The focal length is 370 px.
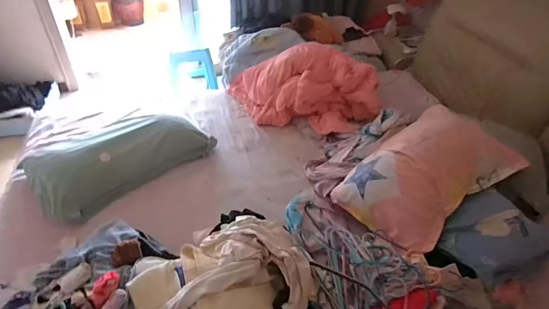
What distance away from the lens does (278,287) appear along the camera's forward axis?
1.06 meters

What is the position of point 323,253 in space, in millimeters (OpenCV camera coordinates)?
(165, 337, 1255)

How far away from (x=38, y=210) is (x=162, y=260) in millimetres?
625

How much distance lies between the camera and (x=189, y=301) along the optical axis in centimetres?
95.2

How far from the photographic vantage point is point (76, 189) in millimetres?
1362

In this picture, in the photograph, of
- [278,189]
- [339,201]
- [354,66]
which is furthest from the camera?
[354,66]

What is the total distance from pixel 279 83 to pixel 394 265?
1.06m

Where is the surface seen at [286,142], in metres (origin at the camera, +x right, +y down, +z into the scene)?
(0.058, -0.058, 1.784)

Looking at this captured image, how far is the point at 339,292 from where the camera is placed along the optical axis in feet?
3.78

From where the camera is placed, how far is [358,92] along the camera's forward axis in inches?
71.21

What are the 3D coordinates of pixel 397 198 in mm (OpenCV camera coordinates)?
(407, 146, 1229)

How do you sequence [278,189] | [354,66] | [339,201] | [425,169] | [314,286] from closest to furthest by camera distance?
1. [314,286]
2. [425,169]
3. [339,201]
4. [278,189]
5. [354,66]

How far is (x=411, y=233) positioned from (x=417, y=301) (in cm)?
24.8

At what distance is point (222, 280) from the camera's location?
98.8 centimetres

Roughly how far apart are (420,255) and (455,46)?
1400 millimetres

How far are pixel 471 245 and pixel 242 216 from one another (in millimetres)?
731

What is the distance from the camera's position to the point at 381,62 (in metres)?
2.78

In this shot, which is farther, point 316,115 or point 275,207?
point 316,115

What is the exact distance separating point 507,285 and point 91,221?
1479mm

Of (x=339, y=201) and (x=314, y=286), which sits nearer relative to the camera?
(x=314, y=286)

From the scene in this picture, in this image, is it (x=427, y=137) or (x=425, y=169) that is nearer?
(x=425, y=169)

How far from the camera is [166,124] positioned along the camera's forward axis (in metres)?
1.59

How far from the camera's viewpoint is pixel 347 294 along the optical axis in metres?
1.13
